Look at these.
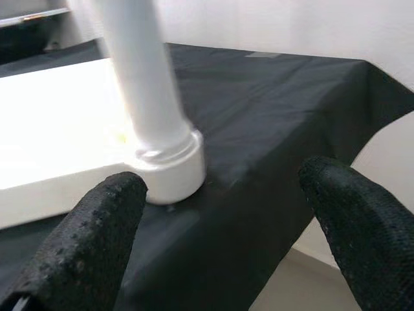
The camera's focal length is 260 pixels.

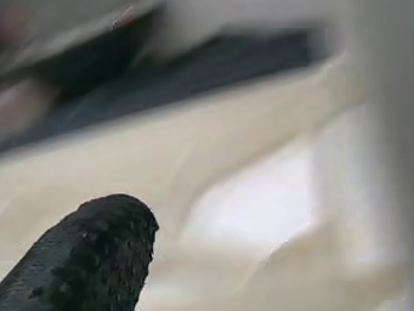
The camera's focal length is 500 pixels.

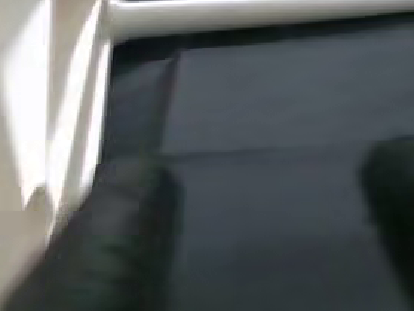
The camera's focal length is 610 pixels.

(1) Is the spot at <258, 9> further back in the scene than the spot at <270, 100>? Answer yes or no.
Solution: yes
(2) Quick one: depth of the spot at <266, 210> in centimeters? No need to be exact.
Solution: 35 centimeters
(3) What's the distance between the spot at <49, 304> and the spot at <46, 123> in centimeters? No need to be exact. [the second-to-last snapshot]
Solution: 79 centimeters
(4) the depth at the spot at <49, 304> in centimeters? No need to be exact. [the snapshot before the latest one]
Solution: 6 centimeters
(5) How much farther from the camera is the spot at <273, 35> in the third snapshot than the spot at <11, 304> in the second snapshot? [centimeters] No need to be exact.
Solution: 53 centimeters
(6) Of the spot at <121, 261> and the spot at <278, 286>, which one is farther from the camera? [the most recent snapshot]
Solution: the spot at <278, 286>
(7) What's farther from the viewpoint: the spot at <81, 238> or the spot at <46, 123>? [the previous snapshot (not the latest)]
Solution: the spot at <46, 123>
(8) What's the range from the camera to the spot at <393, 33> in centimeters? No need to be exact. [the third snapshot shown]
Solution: 58 centimeters
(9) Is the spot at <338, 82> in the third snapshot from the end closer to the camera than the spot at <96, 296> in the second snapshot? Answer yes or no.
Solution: no
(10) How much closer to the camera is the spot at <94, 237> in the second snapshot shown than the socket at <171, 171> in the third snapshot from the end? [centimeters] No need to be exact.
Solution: 11 centimeters
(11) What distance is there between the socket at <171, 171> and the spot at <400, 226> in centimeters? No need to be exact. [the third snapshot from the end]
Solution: 15 centimeters
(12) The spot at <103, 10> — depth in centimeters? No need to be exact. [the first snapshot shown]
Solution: 15 centimeters
